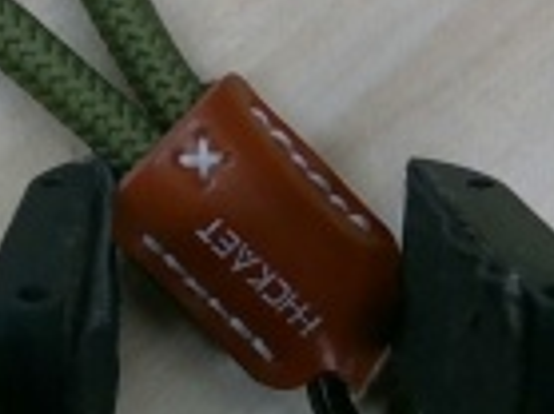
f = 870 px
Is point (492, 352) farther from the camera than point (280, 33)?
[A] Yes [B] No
[B] No
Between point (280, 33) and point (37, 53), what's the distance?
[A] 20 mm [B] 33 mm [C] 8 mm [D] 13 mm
[B] 33 mm
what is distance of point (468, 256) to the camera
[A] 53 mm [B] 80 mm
[B] 80 mm
